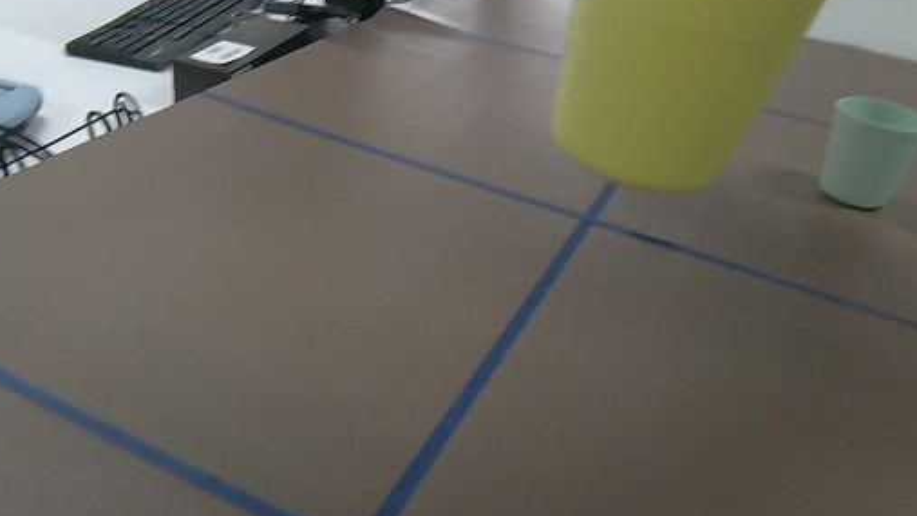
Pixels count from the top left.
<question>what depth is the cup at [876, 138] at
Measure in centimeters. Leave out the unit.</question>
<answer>72.1</answer>
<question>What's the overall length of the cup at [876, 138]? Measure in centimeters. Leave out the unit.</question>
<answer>10.6</answer>
